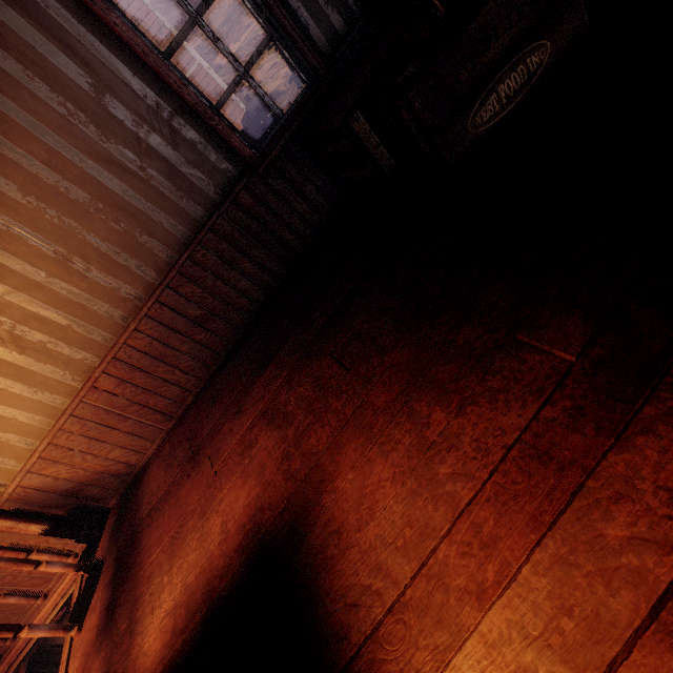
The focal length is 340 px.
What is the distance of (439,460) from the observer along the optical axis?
1371 mm

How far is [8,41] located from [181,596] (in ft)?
11.6

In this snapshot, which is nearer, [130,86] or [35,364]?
[130,86]

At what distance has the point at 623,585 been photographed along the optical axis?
86 centimetres

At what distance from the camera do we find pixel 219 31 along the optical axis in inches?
2175

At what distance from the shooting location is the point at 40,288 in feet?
8.39

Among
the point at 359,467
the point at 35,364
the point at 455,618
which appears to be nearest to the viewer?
the point at 455,618

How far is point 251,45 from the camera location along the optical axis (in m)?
37.2

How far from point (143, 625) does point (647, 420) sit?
2869 mm

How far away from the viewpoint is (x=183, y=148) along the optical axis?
2.66 meters

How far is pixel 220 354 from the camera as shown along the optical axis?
3.35 meters

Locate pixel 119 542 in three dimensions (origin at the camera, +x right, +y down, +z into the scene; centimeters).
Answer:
(-187, 177, 290)

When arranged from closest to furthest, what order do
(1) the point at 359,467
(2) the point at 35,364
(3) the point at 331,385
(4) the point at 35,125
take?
(1) the point at 359,467 → (3) the point at 331,385 → (4) the point at 35,125 → (2) the point at 35,364

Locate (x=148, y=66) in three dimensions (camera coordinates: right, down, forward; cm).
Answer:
(-133, -191, 238)

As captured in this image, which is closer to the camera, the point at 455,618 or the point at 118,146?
the point at 455,618

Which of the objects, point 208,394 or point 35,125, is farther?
point 208,394

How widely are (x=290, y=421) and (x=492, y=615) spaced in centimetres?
140

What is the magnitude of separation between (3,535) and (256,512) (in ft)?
9.28

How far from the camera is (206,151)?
9.00 ft

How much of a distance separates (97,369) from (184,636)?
212 cm

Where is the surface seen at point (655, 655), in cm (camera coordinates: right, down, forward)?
(75, 75, 79)

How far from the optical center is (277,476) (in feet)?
6.47

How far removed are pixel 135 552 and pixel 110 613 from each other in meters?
0.37
